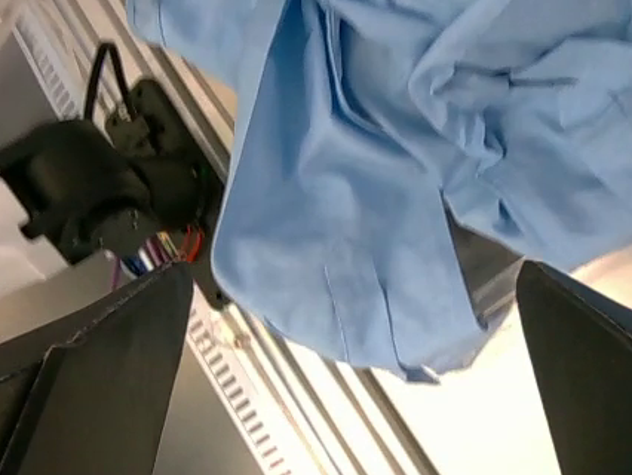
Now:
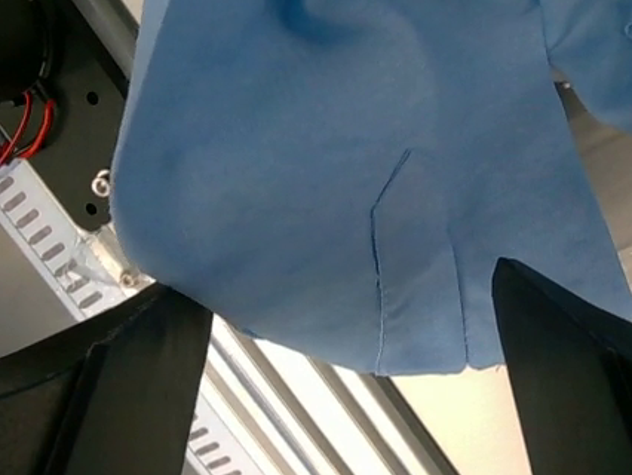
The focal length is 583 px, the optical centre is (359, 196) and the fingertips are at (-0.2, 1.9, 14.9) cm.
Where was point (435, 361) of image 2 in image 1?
[378, 355]
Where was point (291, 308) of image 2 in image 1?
[292, 315]
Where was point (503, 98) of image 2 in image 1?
[412, 214]
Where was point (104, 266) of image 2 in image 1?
[224, 335]
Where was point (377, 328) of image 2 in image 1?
[338, 329]
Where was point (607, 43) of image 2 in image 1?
[467, 184]
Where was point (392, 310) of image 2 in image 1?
[346, 320]
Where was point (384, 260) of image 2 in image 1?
[335, 291]
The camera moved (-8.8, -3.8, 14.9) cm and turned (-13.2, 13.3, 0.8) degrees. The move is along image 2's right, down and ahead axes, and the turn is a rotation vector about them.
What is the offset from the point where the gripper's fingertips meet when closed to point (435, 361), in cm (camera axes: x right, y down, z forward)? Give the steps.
Match in image 1: (378, 355)
Lens distortion: small
Corrected for the turn = (378, 355) rotated by (13.2, -13.3, -0.8) degrees = (244, 219)
Shift in x = 244 - 435 = -191 px
Pixels from centre = 244 - 359 = -115 px
Depth = (focal length * move right - pixels from centre * move ahead) / shift = (583 * (-8.8) - (-115) * 14.9) / (-191) = (-5130.4 - (-1713.5)) / (-191) = -3416.9 / (-191) = 17.9 cm
Right of the camera = (x - centre x) * depth / focal length = (435 - 359) * 17.9 / 583 = 2.3 cm
Down from the camera = (y - centre y) * depth / focal length = (361 - 196) * 17.9 / 583 = 5.1 cm
Offset = (right, down, depth) - fingertips = (2.3, 5.1, 17.9) - (-0.2, 1.9, 14.9) = (2.5, 3.2, 3.0) cm
Is that point where the fingertips would close? no
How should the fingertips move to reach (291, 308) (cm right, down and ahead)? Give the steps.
Match in image 1: (292, 315)
Lens distortion: small
Corrected for the turn = (292, 315) rotated by (13.2, -13.3, -0.8) degrees = (152, 183)
Shift in x = 152 - 291 = -139 px
Pixels from centre = 152 - 359 = -207 px
Depth = (focal length * move right - pixels from centre * move ahead) / shift = (583 * (-8.8) - (-207) * 14.9) / (-139) = (-5130.4 - (-3084.3)) / (-139) = -2046.1 / (-139) = 14.7 cm
Right of the camera = (x - centre x) * depth / focal length = (291 - 359) * 14.7 / 583 = -1.7 cm
Down from the camera = (y - centre y) * depth / focal length = (308 - 196) * 14.7 / 583 = 2.8 cm
Offset = (right, down, depth) - fingertips = (-1.7, 2.8, 14.7) - (-0.2, 1.9, 14.9) = (-1.5, 0.9, -0.2) cm
Is that point where the fingertips would close? yes
